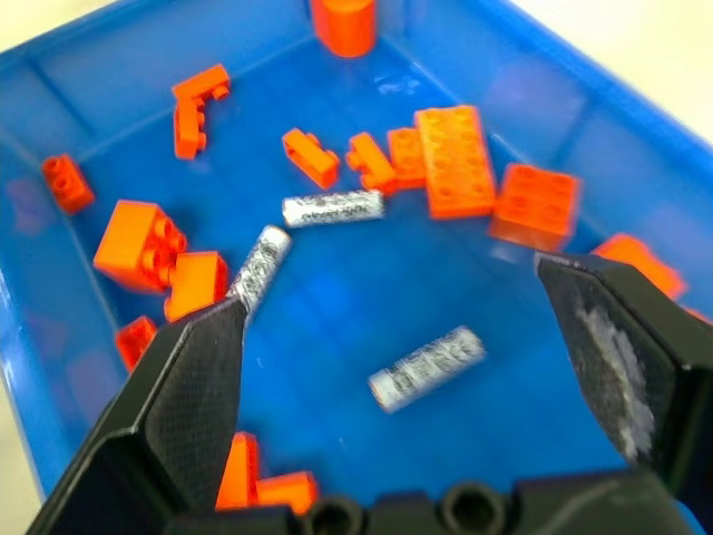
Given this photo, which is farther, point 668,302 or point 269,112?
point 269,112

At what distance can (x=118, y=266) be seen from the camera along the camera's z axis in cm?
18.2

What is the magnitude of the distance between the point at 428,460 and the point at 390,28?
0.747ft

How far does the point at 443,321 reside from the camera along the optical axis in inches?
7.70

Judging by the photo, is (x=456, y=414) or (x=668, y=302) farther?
(x=456, y=414)

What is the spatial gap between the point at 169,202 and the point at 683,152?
0.220 m

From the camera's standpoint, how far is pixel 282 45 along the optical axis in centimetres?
26.0

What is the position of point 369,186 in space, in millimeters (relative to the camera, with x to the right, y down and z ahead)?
(9, -39, 215)

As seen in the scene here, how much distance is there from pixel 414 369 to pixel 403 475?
4.1 cm

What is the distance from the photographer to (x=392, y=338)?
192mm

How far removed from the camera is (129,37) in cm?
22.1

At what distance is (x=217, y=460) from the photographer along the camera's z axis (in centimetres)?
7.8

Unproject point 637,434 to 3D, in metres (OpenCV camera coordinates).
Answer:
(0.045, 0.026, 0.069)

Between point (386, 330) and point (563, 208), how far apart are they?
0.093m

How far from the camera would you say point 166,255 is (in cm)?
20.1

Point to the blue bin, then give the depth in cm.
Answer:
(101,57), 21.9 cm

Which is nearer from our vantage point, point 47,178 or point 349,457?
point 349,457

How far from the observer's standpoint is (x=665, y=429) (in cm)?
6.3
